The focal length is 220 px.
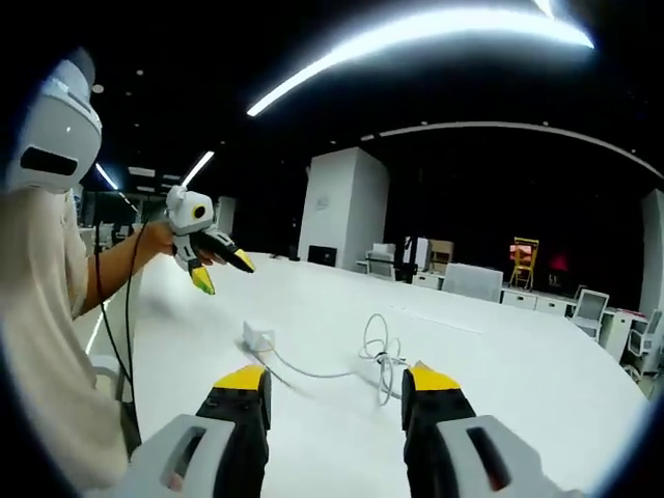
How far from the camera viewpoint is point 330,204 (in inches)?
128.54

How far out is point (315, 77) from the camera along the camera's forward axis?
1782mm

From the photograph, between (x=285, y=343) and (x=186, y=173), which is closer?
(x=285, y=343)

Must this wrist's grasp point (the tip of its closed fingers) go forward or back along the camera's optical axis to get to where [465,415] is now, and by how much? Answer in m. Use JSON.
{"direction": "back", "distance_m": 0.074}

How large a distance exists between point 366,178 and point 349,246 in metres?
1.124

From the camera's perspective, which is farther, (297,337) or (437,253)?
(437,253)

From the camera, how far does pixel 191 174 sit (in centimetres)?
406.9

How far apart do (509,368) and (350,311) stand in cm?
37.8

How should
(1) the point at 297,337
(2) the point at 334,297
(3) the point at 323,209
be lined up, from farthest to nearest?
(3) the point at 323,209, (2) the point at 334,297, (1) the point at 297,337

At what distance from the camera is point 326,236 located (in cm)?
330.1

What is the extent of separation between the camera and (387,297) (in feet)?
2.494

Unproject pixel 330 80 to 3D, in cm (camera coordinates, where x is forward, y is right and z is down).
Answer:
(182.2, -5.1, -204.9)

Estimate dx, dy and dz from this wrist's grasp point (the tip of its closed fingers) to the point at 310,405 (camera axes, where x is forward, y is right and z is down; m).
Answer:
(0.047, -0.034, 0.077)

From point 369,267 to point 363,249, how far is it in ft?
2.038

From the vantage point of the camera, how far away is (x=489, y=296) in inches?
48.83

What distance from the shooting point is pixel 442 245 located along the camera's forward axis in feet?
9.770

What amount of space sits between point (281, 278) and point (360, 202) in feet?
8.724

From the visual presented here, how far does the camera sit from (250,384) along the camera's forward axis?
0.266 ft

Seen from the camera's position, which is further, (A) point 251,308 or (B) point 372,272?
(B) point 372,272

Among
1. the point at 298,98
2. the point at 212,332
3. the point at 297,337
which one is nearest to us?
the point at 212,332

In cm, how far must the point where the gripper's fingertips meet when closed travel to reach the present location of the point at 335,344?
20.7

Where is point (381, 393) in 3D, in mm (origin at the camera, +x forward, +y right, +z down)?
(205, 50, 141)

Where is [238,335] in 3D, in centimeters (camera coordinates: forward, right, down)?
(29.3, -14.4, 10.7)

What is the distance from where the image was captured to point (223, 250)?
35.9 cm

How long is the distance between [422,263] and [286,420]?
101.95 inches

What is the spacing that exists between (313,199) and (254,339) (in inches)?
134.11

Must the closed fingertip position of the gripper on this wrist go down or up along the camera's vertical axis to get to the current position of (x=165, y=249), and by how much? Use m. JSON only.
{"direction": "up", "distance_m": 0.082}
